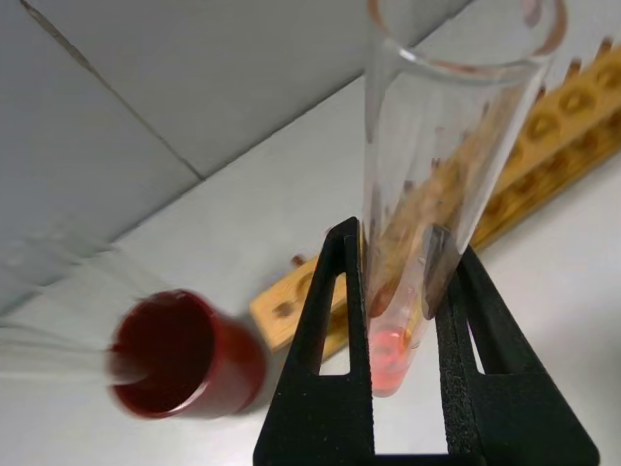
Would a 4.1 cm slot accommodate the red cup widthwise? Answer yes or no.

no

